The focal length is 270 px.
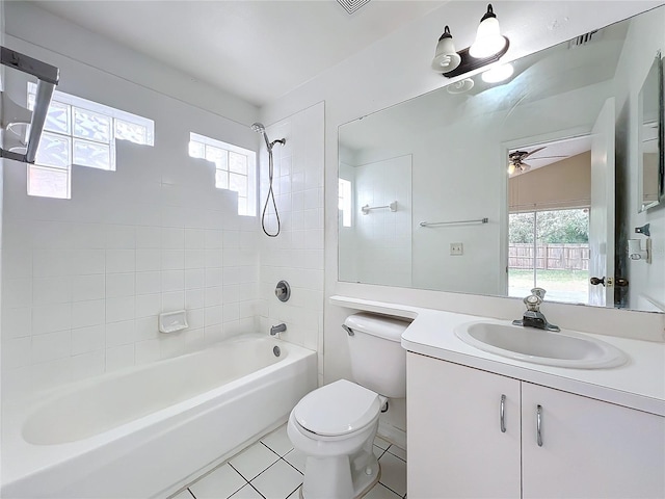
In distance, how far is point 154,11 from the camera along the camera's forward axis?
1.47 m

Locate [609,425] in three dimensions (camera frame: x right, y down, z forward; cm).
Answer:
(69, 44, 66)

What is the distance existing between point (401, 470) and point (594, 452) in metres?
1.08

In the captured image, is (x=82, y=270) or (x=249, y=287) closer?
(x=82, y=270)

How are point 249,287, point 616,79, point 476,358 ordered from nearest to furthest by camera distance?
point 476,358, point 616,79, point 249,287

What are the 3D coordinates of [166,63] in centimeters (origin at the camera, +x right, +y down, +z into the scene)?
(-117, -131, 189)

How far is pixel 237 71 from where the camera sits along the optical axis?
196 cm

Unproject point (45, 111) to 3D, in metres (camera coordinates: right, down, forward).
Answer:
(-0.89, -0.43, 0.83)

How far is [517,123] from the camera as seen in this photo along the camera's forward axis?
1.28 meters

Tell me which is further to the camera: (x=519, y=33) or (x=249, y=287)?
(x=249, y=287)

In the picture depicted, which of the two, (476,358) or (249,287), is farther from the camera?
(249,287)

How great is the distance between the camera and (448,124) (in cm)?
150

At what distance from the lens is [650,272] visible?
96cm

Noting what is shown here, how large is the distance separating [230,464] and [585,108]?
96.1 inches

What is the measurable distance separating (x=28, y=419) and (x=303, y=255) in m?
1.66

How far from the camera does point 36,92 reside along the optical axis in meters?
0.76

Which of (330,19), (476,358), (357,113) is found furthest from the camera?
(357,113)

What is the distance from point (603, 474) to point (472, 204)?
3.66 feet

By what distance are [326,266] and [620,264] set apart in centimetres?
149

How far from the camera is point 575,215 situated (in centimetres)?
113

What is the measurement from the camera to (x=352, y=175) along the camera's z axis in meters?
1.90

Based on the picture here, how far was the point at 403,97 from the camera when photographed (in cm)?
161

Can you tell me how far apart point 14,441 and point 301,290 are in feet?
5.06
